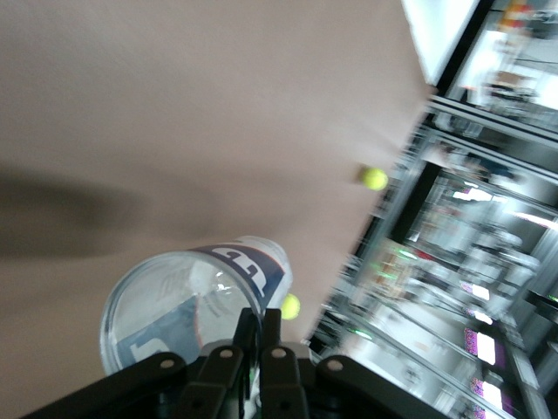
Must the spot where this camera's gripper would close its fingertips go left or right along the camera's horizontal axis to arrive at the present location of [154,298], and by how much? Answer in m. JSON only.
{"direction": "left", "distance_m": 0.063}

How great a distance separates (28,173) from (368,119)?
0.722 metres

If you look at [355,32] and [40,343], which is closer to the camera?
[40,343]

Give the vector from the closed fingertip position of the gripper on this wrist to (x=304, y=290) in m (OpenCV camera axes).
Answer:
(0.083, 0.180, 0.901)

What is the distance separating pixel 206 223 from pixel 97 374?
0.813ft

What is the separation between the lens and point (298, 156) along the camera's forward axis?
62.2 centimetres

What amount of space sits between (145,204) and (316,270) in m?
0.753

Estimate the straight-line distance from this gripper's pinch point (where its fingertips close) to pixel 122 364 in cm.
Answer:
7.2

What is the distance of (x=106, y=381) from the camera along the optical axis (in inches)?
3.97

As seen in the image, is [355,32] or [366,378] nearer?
[366,378]

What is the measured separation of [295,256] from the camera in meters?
0.855

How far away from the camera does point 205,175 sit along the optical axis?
44.1cm

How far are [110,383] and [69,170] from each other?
253 millimetres

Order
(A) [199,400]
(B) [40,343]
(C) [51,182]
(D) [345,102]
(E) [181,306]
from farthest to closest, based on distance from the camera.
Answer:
(D) [345,102], (B) [40,343], (C) [51,182], (E) [181,306], (A) [199,400]

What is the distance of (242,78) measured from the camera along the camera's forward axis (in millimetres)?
413

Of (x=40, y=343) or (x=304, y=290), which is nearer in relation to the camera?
(x=40, y=343)

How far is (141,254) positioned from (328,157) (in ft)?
1.491

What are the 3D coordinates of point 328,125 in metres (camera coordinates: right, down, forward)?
(0.091, -0.172, 0.661)

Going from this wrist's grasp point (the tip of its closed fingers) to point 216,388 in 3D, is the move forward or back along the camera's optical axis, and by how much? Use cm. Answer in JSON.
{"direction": "back", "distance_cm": 7.2}

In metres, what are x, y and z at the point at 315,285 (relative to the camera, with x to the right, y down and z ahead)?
(0.112, 0.241, 1.136)

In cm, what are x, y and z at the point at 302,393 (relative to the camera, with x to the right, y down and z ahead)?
(0.6, 4.9, 9.1)

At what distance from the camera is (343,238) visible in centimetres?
115.9

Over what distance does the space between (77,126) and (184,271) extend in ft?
0.566

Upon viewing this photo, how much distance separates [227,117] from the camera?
424 millimetres

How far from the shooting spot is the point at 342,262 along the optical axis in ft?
4.280

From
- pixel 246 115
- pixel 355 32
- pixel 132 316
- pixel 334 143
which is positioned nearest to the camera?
pixel 132 316

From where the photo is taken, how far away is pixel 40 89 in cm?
25.0
